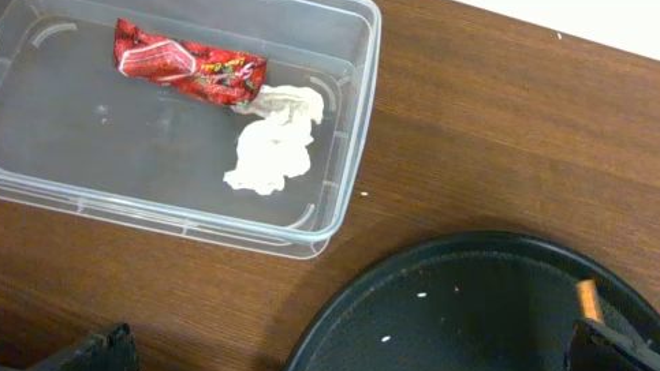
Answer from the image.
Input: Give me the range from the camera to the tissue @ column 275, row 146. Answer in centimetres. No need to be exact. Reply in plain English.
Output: From the lens, the tissue @ column 275, row 146 is about 37 centimetres away.
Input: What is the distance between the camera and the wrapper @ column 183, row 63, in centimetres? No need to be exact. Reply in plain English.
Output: From the viewpoint of this photo, the wrapper @ column 183, row 63 is 39 centimetres away.
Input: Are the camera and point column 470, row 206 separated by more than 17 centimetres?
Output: yes
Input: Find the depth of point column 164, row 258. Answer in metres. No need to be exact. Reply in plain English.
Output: From the viewpoint of this photo, point column 164, row 258 is 0.37 metres away.
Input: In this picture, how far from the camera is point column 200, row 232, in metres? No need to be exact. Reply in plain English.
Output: The depth of point column 200, row 232 is 0.37 metres.
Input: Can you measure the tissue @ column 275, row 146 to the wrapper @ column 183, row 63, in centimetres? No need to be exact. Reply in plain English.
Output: distance from the tissue @ column 275, row 146 to the wrapper @ column 183, row 63 is roughly 11 centimetres
